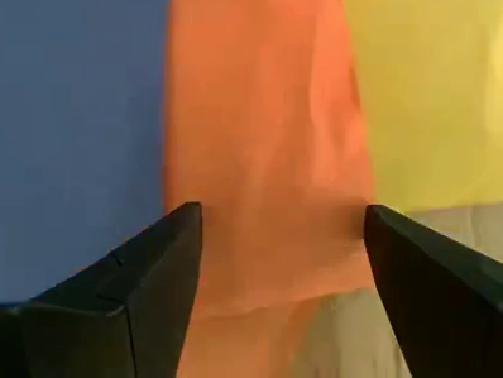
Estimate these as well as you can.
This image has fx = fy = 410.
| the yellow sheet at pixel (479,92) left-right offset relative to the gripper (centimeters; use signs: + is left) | -4.8 |
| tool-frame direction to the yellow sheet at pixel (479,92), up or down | up |
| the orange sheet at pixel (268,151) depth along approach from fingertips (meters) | 0.005 |
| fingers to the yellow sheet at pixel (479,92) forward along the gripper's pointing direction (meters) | 0.007 |
